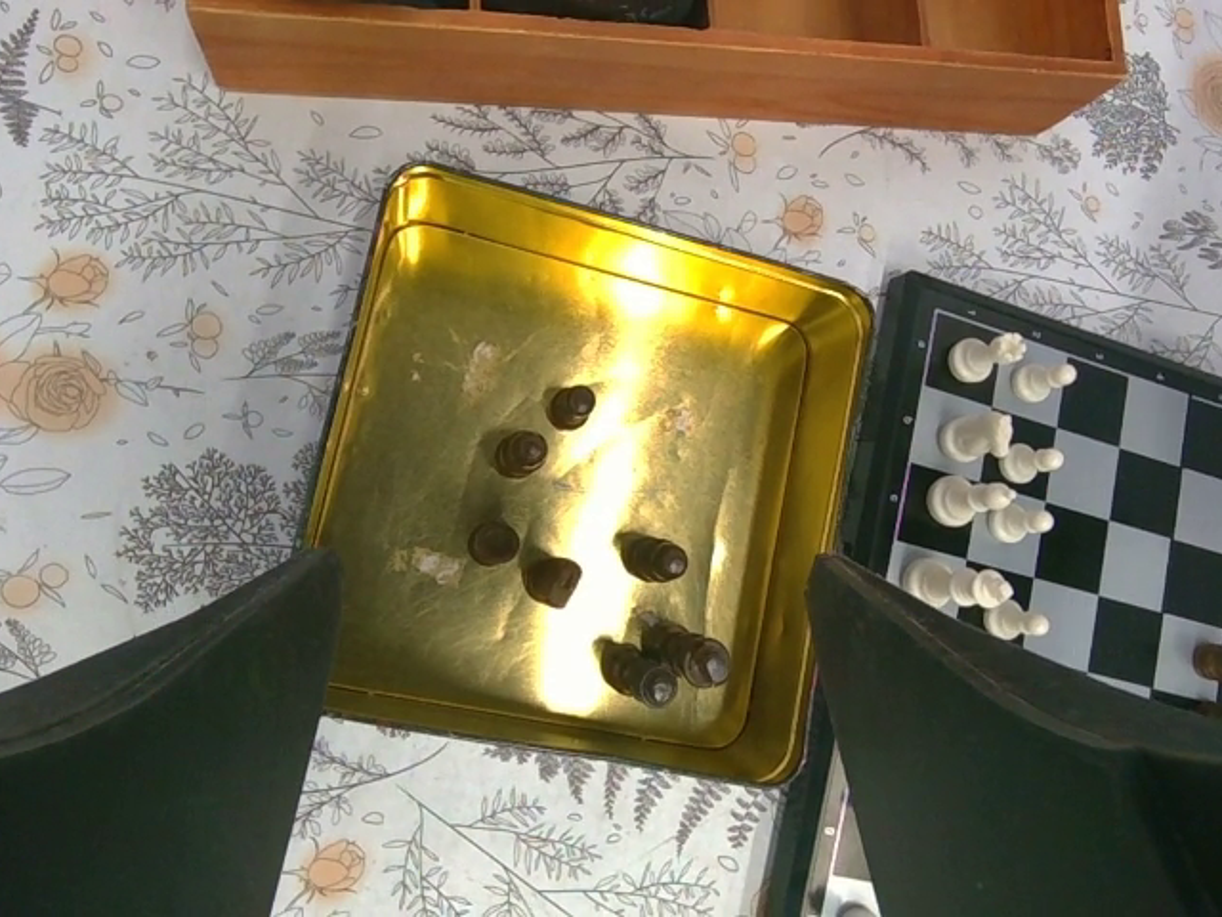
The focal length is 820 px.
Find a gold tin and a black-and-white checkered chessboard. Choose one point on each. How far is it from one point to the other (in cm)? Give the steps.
Gold tin: at (533, 297), depth ~ 30.6 cm
Black-and-white checkered chessboard: at (1196, 553), depth ~ 34.4 cm
Gap in the image plane ~ 29.5 cm
Depth gap = 34.4 - 30.6 = 3.8 cm
Distance = sqrt(gap in the image plane**2 + depth gap**2) = sqrt(29.5**2 + 3.8**2) = 29.7 cm
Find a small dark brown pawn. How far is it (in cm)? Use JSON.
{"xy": [548, 574], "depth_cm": 27.2}
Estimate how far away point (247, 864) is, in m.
0.107
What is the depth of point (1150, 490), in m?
0.342
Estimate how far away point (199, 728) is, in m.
0.093
